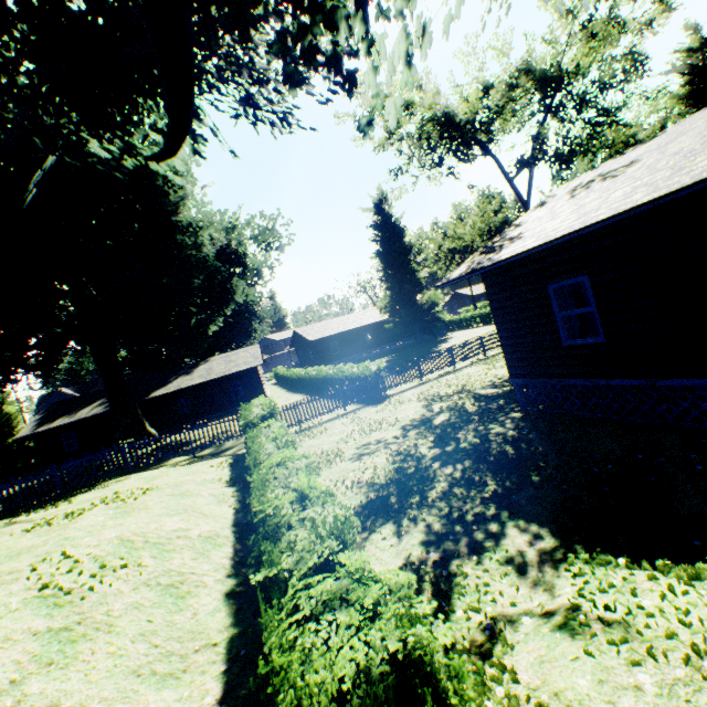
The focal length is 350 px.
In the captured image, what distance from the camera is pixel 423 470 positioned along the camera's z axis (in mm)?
8914

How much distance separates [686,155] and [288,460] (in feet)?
31.5

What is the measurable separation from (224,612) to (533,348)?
30.6 ft

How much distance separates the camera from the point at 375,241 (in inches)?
1788

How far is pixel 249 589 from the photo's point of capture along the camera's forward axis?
6242 millimetres

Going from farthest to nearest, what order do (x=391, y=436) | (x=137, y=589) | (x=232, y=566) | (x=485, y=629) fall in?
1. (x=391, y=436)
2. (x=232, y=566)
3. (x=137, y=589)
4. (x=485, y=629)

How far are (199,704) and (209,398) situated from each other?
32.7 m

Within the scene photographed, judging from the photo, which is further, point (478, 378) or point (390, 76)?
point (478, 378)

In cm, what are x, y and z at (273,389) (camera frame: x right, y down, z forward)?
(-1016, 455, 4484)

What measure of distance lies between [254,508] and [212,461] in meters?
10.5

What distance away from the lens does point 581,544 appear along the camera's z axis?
16.4 feet

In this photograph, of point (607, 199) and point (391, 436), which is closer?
point (607, 199)

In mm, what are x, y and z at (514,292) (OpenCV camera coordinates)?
(4515, -1722, 9930)

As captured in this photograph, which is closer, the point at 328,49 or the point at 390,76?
the point at 328,49

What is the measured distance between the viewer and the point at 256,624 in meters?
5.36

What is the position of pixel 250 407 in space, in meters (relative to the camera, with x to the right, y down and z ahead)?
(-4.23, 2.19, 14.48)

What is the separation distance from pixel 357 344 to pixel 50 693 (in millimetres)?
43157

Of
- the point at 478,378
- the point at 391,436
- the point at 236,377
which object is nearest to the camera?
the point at 391,436

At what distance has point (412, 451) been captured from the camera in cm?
1038

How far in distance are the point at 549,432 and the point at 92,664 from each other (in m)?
9.47

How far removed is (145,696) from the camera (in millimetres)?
4281

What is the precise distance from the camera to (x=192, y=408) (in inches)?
1348

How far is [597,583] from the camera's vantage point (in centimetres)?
416
